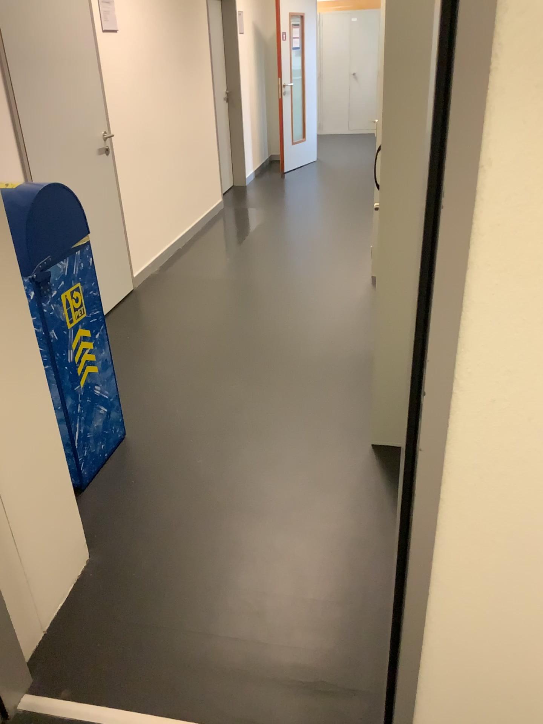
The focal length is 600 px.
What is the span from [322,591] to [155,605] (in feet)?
1.62

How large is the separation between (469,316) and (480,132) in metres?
0.22

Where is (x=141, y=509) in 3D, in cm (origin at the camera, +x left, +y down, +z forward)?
(46, 56, 216)

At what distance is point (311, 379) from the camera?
9.63 feet

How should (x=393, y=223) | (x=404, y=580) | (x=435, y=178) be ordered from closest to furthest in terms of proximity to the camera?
(x=435, y=178)
(x=404, y=580)
(x=393, y=223)

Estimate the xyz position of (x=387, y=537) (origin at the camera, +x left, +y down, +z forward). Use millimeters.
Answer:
(-387, 605, 1980)

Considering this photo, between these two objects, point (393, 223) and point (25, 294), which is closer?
point (25, 294)

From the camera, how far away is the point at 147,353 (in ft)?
10.7

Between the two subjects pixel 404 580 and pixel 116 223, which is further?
pixel 116 223

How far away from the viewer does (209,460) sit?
7.88 ft

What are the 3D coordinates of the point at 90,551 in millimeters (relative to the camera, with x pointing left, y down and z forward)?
(590, 648, 1969)

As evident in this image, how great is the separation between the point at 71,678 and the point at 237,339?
207 centimetres

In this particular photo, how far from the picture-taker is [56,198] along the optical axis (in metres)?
1.97

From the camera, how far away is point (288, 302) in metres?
3.81

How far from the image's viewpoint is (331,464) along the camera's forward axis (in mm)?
2334

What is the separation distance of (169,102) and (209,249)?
1.16 meters

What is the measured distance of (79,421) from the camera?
2.22m

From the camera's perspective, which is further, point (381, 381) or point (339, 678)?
point (381, 381)

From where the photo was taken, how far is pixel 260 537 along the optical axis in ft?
6.58

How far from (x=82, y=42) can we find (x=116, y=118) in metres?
0.65

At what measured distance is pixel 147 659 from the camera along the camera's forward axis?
160cm

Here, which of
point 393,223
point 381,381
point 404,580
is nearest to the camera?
point 404,580

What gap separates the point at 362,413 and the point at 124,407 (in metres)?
1.09
